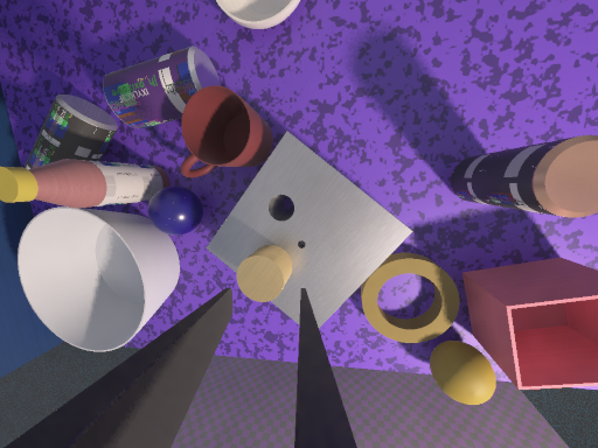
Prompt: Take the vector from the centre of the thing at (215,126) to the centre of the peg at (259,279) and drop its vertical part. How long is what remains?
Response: ~15.7 centimetres.

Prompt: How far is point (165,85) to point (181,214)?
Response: ~14.5 centimetres.

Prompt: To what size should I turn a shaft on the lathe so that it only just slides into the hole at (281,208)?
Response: ~3.0 centimetres.

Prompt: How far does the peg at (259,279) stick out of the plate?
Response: ~4.0 centimetres.

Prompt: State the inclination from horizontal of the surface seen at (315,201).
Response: ~0 degrees.

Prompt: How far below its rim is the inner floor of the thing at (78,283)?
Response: ~8.4 centimetres.

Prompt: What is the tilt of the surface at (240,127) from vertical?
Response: ~90 degrees.

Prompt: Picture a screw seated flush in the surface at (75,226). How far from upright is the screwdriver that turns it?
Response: ~76 degrees.

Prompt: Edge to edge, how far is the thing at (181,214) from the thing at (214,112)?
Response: ~2.4 centimetres.

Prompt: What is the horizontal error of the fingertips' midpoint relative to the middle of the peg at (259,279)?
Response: ~4.8 centimetres.

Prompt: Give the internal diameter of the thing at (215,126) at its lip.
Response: ~7.4 centimetres.

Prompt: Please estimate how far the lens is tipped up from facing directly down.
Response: ~15 degrees.

